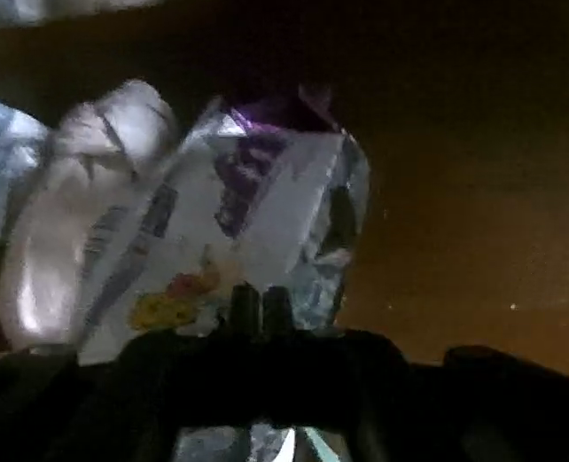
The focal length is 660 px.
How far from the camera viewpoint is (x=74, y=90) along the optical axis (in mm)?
273

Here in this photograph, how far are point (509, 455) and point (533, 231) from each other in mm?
194

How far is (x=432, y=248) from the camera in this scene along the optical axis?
25.1 centimetres

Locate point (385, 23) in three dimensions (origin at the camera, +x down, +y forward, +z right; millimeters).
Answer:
(-81, 247, 40)

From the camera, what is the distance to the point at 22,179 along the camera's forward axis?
233mm

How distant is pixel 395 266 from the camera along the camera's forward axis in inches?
10.00

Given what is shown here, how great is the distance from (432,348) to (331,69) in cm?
11.6

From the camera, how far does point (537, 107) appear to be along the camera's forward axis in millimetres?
240

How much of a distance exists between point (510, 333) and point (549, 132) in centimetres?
8.0

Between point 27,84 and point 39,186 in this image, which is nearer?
point 39,186

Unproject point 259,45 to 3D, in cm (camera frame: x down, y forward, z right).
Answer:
(-7.4, 25.7, -1.0)

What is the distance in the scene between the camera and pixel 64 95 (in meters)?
0.274

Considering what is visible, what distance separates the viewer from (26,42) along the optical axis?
10.88 inches

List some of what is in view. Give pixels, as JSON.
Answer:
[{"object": "foil wrapper", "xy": [241, 210]}]

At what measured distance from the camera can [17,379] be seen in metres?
0.082

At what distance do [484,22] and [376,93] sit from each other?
52mm
